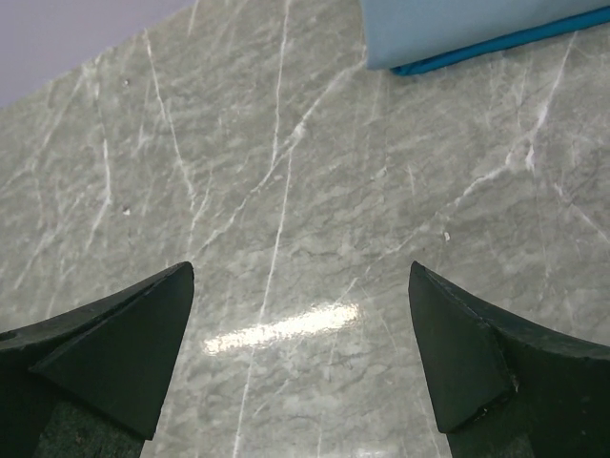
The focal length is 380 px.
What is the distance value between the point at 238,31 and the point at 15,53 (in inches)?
14.08

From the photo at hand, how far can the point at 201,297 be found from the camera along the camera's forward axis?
0.378m

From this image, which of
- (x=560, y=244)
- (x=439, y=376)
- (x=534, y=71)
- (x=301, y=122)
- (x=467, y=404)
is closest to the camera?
(x=467, y=404)

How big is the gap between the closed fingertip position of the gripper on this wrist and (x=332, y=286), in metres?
0.188

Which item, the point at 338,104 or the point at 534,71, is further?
the point at 338,104

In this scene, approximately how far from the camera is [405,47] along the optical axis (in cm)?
32.1

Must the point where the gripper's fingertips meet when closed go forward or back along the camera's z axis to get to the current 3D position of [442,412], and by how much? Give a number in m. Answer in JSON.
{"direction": "back", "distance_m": 0.040}

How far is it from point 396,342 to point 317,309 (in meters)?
0.073

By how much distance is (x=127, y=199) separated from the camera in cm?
45.6

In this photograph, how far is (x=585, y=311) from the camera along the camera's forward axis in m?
0.261

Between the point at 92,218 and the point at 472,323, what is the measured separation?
0.496m

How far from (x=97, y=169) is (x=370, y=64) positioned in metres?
0.378

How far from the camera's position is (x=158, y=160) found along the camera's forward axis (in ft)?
1.496

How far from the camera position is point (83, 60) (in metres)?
0.577

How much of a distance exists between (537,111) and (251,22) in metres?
0.345

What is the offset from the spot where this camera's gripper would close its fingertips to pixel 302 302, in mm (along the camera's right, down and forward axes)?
(-4, 49, 189)

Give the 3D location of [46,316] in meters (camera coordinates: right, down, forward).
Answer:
(-0.324, 0.108, 0.451)

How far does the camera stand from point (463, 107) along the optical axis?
1.101ft

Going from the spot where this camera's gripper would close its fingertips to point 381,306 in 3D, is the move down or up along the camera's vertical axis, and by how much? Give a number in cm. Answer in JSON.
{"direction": "down", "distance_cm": 4.8}

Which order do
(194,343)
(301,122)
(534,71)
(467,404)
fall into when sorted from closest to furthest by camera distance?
(467,404) → (534,71) → (194,343) → (301,122)

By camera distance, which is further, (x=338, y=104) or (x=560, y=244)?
(x=338, y=104)

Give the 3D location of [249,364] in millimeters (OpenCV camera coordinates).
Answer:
(-58, 125, 340)

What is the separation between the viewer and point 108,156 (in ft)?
1.615

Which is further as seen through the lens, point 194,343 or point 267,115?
point 267,115

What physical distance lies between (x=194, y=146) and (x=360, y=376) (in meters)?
0.311

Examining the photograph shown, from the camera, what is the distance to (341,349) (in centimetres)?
31.4

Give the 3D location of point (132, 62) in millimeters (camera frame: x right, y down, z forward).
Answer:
(-257, -235, 531)
